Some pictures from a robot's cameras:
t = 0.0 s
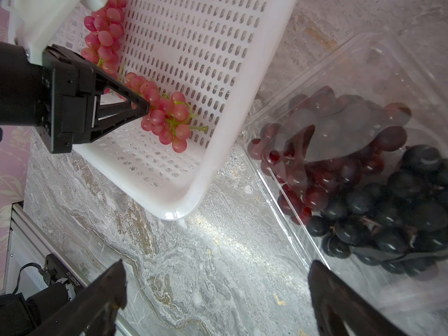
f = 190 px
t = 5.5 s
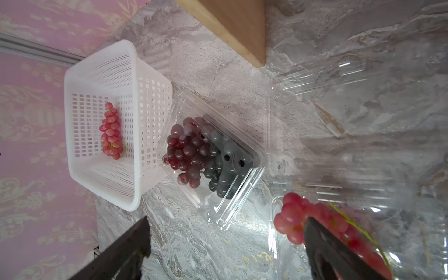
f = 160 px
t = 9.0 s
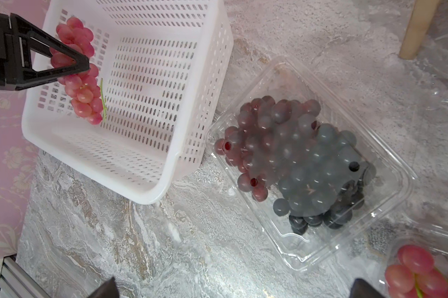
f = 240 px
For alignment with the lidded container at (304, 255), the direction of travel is right.
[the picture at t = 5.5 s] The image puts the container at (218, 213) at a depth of 299 millimetres.
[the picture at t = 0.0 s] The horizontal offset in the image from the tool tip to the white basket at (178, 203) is 30 millimetres to the left.
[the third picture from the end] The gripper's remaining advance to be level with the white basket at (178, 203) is 60 millimetres.
